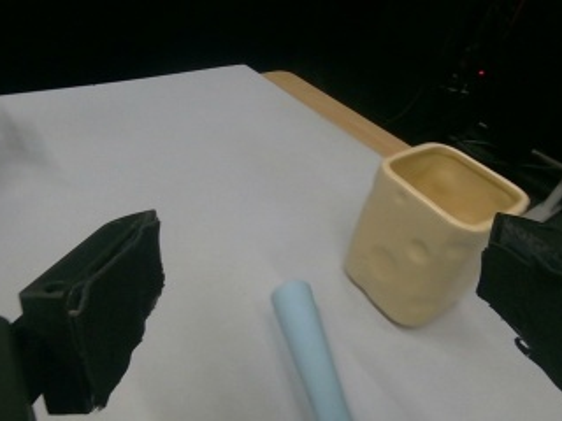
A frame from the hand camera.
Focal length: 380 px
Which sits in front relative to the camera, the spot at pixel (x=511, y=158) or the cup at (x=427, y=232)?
The closer one is the cup at (x=427, y=232).
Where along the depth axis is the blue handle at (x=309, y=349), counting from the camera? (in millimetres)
Depth: 251 millimetres.
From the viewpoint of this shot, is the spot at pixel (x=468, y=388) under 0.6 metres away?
Yes.
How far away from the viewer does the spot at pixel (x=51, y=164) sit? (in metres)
I'd estimate 0.379 metres.
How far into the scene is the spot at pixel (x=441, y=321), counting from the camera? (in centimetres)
Close to 30.4 centimetres.
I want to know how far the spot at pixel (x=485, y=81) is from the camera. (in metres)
1.920 metres.
